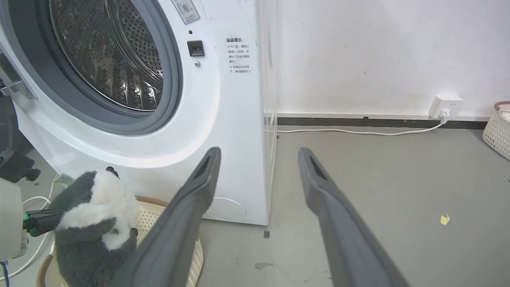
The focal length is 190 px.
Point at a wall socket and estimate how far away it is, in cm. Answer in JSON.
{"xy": [447, 101], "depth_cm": 73.9}
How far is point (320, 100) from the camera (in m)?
0.85
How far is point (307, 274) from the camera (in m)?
0.46
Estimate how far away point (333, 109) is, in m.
0.86
